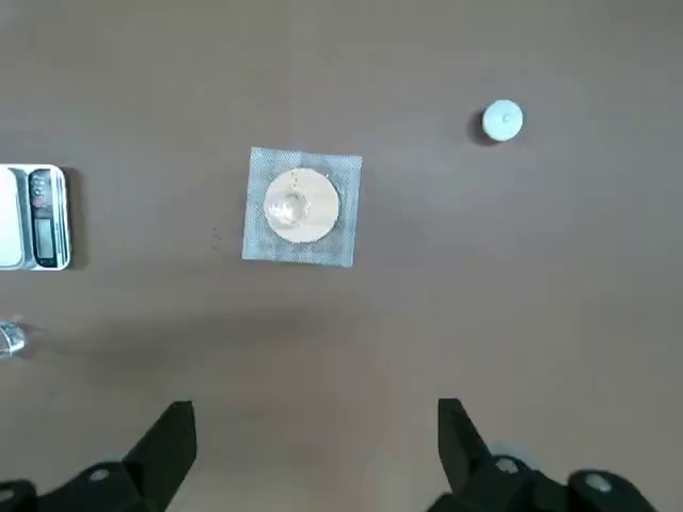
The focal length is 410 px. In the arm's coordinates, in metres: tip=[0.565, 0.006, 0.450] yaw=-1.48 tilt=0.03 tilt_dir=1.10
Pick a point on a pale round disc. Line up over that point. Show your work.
Pale round disc: pixel (302, 200)
Spot straight below the gripper: (346, 265)
Gap right in the picture ≈ -0.045 m
Gap up in the picture ≈ 0.088 m
Picture right, in the arm's axes = (cos(yaw), sin(yaw)) = (cos(-1.48), sin(-1.48)) = (0.091, -0.996)
Picture up, in the arm's axes = (-sin(yaw), cos(yaw)) = (0.996, 0.091)
Move = gap right × picture right + gap up × picture up = -0.045 × (0.091, -0.996) + 0.088 × (0.996, 0.091) = (0.084, 0.053) m
Goal = tip + move = (0.565, 0.006) + (0.084, 0.053) = (0.649, 0.059) m
Length of the move = √(0.084² + 0.053²) = 0.099 m
Lined up already (within 0.02 m)? 0.099 ≥ 0.02, so no
